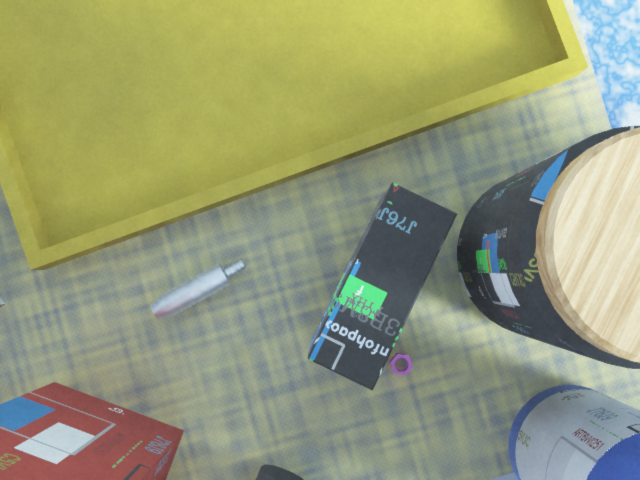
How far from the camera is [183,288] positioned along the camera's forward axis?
383mm

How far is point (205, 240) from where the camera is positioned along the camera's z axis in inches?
15.54

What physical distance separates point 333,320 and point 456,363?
0.331ft

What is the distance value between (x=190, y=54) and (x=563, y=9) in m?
0.182

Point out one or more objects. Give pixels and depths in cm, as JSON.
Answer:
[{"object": "nut", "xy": [401, 371], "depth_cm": 38.7}]

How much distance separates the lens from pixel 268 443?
0.391m

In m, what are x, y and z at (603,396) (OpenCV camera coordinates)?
(0.127, 0.070, 0.356)

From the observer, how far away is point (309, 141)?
393 mm

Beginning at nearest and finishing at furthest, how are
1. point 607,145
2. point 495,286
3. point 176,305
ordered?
1. point 607,145
2. point 495,286
3. point 176,305

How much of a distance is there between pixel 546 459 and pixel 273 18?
242 mm

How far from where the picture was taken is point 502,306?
317 millimetres

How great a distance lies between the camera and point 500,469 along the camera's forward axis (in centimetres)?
38.9

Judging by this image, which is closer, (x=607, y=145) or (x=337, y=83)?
(x=607, y=145)

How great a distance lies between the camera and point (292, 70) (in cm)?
39.4

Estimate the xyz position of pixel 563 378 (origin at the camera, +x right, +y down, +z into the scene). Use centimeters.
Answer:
(12.0, 6.8, 39.1)

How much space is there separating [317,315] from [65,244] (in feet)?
0.411

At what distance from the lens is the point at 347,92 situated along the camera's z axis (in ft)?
1.292
